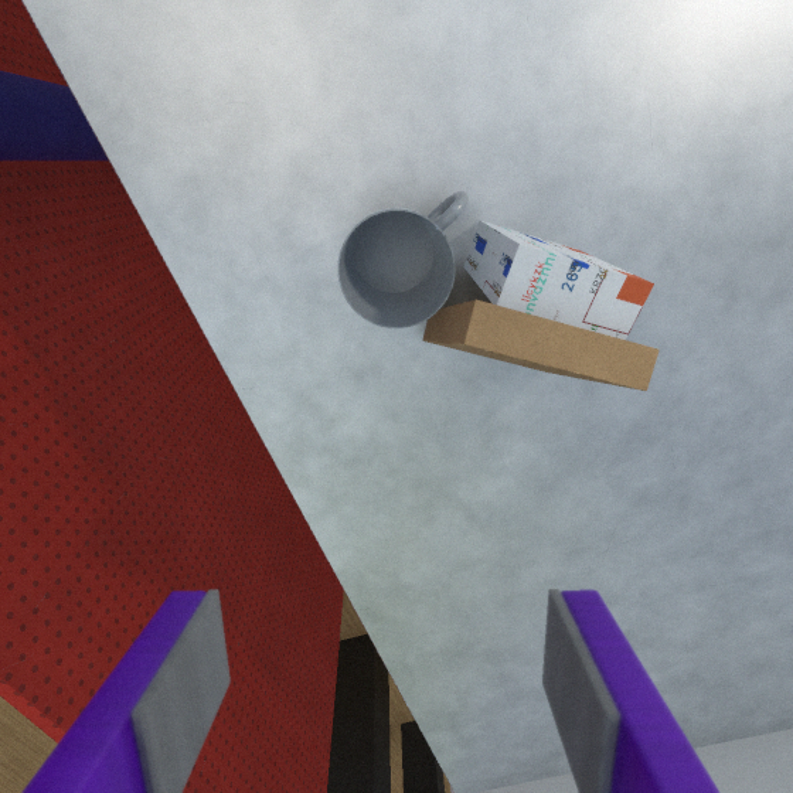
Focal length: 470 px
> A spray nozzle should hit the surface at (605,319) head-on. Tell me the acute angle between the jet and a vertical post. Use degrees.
0
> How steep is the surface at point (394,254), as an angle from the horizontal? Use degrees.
0
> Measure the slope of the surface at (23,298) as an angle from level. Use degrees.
90
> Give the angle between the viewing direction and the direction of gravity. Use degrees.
27
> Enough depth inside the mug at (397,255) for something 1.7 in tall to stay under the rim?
yep
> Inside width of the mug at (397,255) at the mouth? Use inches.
3.5
